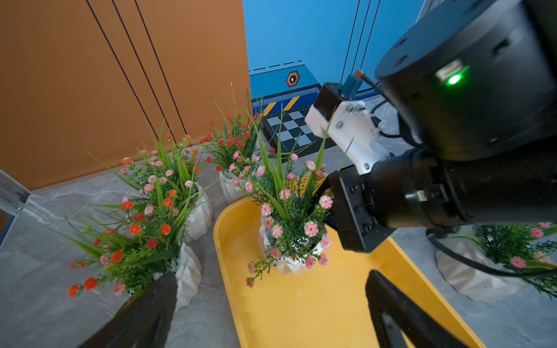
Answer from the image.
Distance and direction, both horizontal and vertical, from the gripper's aim to the shallow yellow plastic storage box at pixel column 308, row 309? Answer in a sentence.
Depth aside, aligning with the shallow yellow plastic storage box needs a move of 56 mm right and 229 mm down.
How deep is the shallow yellow plastic storage box relative to the fingertips, in the gripper's pointing direction? Answer in a sentence.
Only counting the approach direction, the shallow yellow plastic storage box is forward of the fingertip plane by 116 mm.
